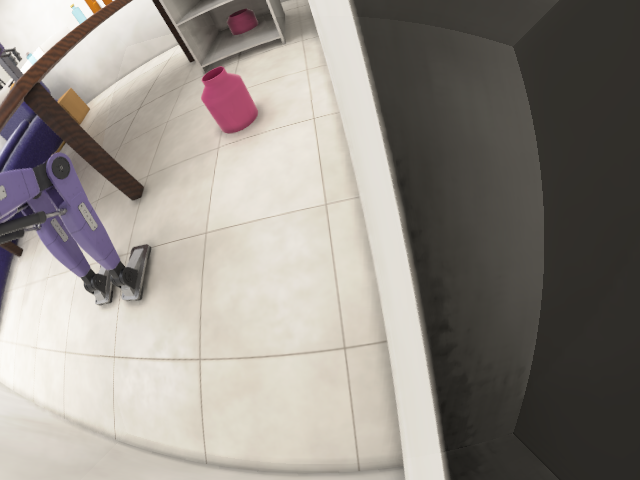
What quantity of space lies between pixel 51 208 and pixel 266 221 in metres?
0.767

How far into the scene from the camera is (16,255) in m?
1.296

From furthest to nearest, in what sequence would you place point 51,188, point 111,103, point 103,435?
point 111,103 > point 103,435 > point 51,188

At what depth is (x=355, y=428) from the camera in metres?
0.535

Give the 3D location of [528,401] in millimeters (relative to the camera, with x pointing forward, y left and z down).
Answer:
(120, -126, 97)

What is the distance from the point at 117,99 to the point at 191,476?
2.771m

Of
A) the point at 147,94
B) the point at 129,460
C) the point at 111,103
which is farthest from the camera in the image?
the point at 111,103

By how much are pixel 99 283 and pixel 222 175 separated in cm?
62.5

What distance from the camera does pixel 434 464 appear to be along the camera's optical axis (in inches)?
0.62

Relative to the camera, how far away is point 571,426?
0.074 m

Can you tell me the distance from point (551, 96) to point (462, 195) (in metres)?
0.137

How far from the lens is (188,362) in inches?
27.32

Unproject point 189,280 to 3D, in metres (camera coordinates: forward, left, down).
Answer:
(0.813, 0.403, 0.125)

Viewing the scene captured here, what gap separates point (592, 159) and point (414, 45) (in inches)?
8.11

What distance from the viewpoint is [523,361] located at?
131 millimetres

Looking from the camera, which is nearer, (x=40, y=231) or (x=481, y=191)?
(x=481, y=191)

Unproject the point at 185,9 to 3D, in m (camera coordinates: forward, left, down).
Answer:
(1.237, 0.843, -1.444)

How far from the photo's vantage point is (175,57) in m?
1.902

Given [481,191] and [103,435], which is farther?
[103,435]

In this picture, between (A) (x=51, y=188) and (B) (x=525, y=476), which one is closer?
(B) (x=525, y=476)

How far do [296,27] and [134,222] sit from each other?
1537mm

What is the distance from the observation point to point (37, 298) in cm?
103.9

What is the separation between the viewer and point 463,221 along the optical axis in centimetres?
21.6
